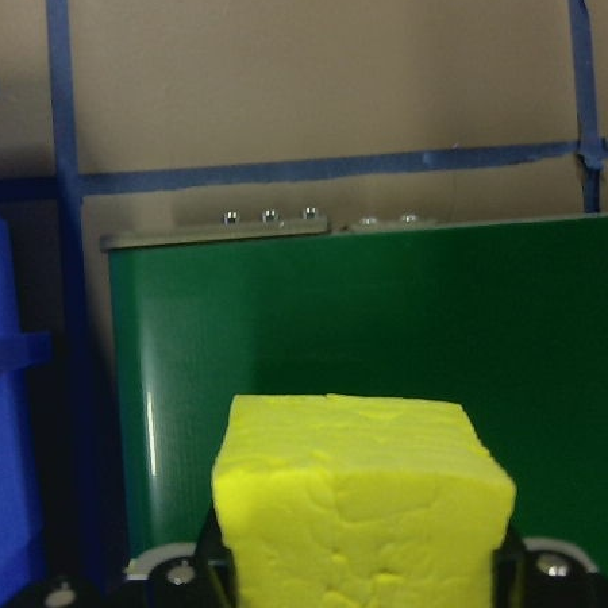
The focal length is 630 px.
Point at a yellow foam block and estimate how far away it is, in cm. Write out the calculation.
Position in the image: (356, 500)
Edge pixels: (214, 501), (512, 501)
Span in the image = 512 − 214 = 298 px
Physical span ≈ 5.8 cm
Depth = focal length × physical span / span in the image = 630 × 5.8 / 298 = 12.3 cm
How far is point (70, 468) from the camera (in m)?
0.281
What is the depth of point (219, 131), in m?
0.287
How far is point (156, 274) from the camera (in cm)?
21.7
